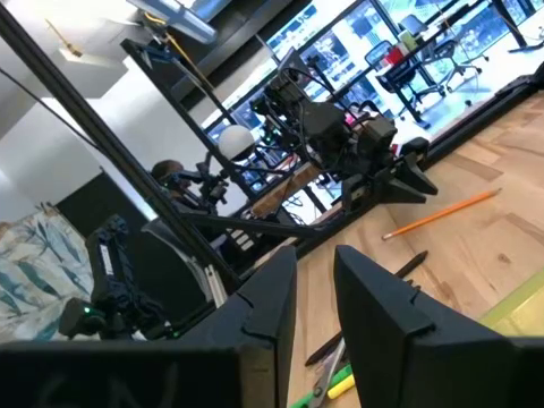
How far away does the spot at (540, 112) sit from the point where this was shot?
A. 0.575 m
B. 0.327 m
A
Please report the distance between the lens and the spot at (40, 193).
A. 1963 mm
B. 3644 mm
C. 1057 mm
B
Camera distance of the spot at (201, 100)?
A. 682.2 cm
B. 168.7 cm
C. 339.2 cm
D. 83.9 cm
C
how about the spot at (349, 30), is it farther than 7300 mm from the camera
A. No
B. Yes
A
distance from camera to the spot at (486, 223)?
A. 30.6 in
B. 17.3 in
B
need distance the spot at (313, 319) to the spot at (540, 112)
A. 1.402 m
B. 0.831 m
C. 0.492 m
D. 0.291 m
C
